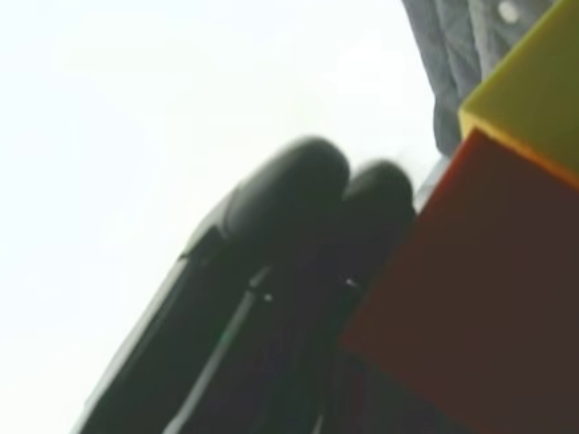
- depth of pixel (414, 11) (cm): 16
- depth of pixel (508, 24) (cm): 13
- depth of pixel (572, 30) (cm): 9
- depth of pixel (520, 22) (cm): 13
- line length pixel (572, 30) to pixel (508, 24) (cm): 4
